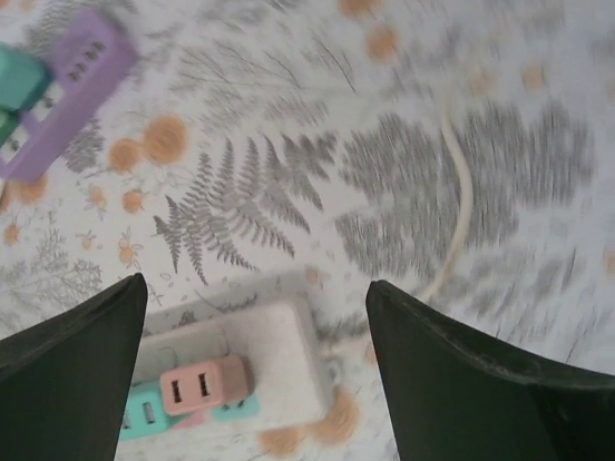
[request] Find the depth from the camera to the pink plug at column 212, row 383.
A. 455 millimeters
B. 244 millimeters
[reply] B
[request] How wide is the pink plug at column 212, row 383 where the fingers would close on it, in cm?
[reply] 2.5 centimeters
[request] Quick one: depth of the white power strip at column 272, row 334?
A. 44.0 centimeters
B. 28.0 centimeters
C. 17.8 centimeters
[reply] B
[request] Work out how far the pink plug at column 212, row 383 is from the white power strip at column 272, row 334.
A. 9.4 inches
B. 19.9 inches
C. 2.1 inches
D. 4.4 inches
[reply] C
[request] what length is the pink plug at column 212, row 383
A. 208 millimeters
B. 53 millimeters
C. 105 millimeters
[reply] B
